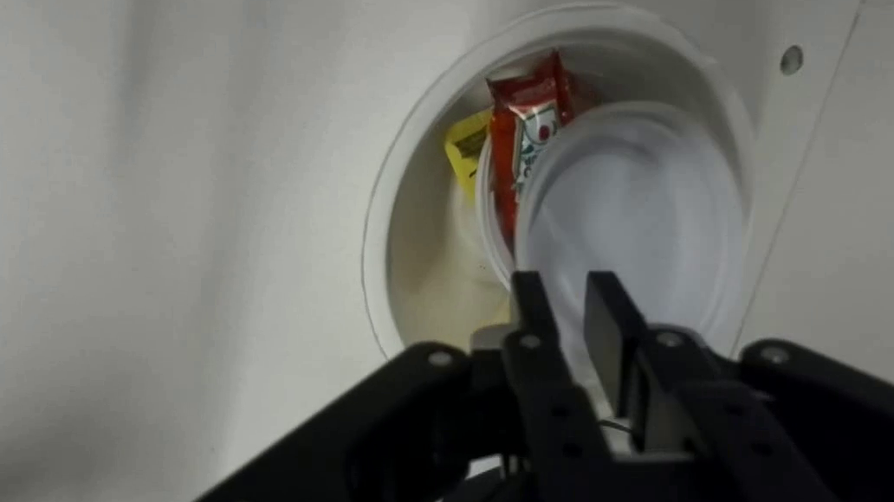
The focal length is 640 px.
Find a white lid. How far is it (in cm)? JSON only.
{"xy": [629, 213], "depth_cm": 22.4}
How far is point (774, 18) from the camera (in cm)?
29.7
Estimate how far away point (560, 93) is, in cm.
21.4
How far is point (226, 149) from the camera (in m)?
0.222
